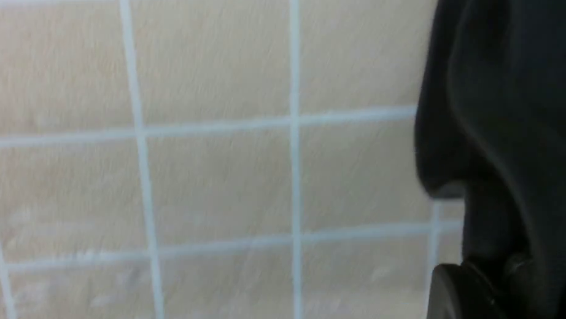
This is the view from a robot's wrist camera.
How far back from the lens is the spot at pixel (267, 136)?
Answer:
In this image, the depth of the spot at pixel (267, 136) is roughly 0.179 metres.
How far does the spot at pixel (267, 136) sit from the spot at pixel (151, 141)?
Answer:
The vector from the spot at pixel (151, 141) to the spot at pixel (267, 136) has a length of 0.037 metres.
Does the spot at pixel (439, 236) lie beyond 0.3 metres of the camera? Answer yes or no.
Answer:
No.
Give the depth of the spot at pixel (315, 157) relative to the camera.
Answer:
The depth of the spot at pixel (315, 157) is 0.183 metres.
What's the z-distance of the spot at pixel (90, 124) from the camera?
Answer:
By my estimate, the spot at pixel (90, 124) is 0.170 metres from the camera.
